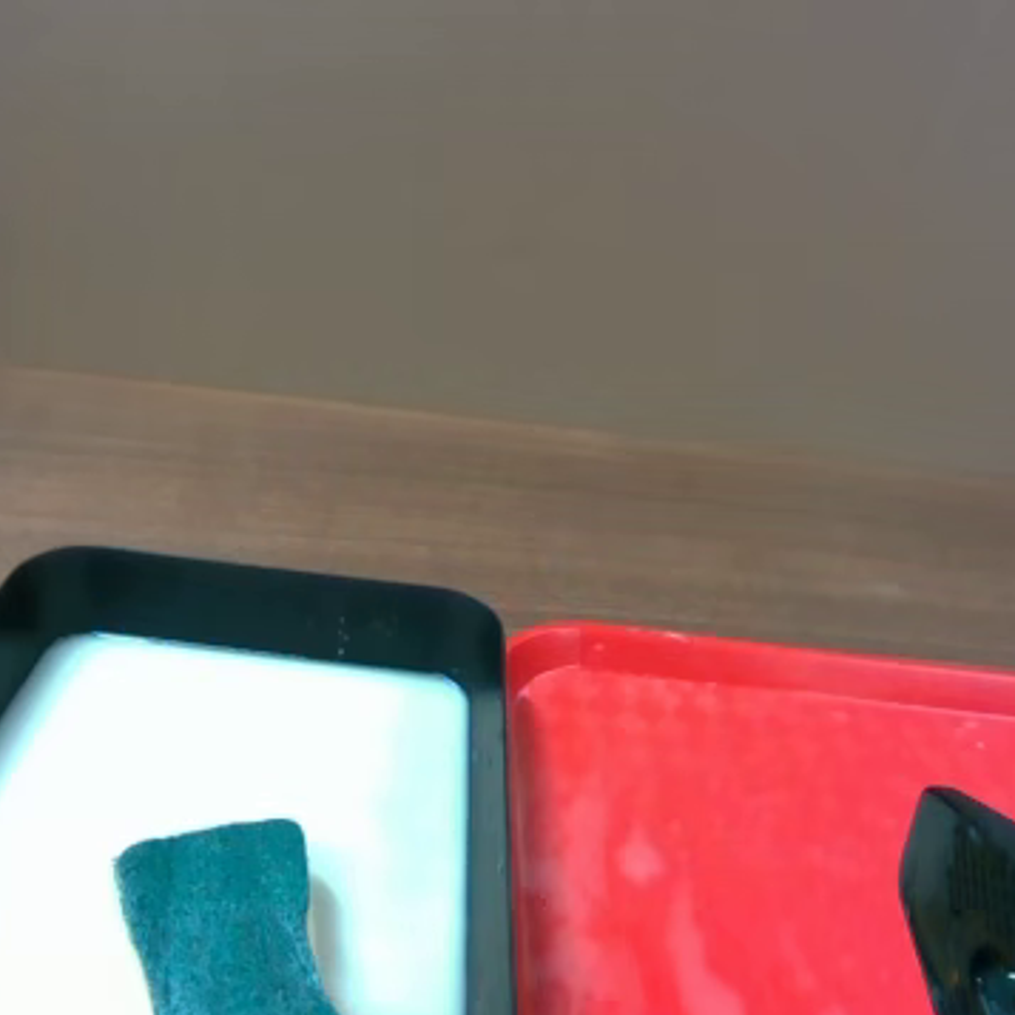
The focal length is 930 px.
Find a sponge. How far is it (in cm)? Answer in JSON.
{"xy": [211, 882], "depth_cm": 24.6}
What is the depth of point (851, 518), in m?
0.552
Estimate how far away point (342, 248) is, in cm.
56.9
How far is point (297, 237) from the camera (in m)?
0.566
